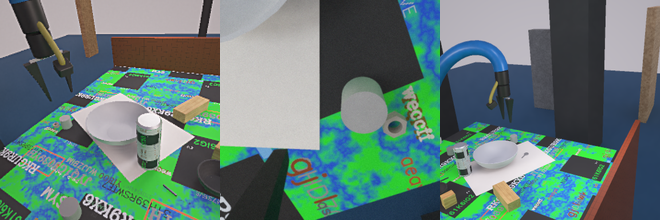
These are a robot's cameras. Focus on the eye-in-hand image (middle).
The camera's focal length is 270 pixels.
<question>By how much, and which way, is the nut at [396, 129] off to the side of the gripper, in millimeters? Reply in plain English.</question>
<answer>For the fingers to line up with the nut at [396, 129], the hand should shift 43 mm to the right.</answer>
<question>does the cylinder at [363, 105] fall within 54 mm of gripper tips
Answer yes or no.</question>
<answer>no</answer>
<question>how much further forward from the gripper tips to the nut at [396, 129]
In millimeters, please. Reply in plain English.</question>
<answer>The axial distance from the jaws to the nut at [396, 129] is 116 mm.</answer>
